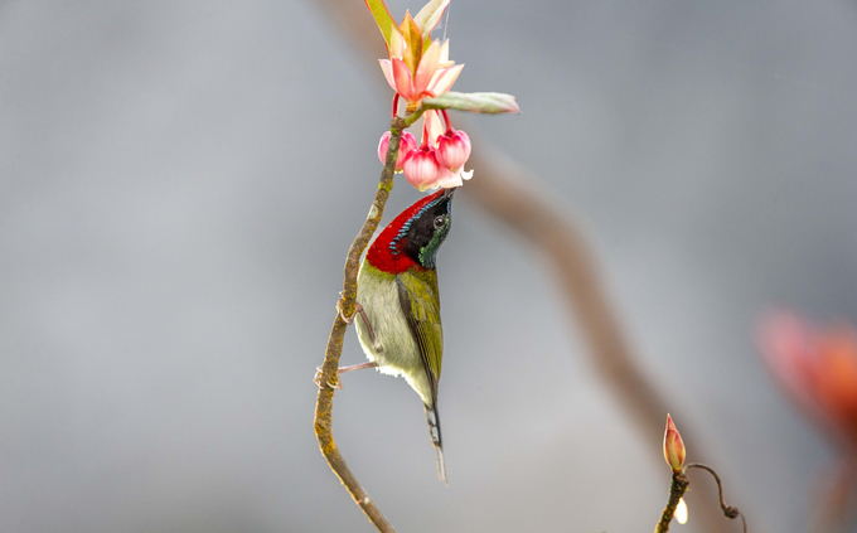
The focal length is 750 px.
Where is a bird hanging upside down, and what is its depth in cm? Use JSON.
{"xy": [407, 303], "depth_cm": 24.7}
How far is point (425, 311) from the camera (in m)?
0.25
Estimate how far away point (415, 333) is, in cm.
25.1
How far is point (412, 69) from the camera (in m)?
0.15
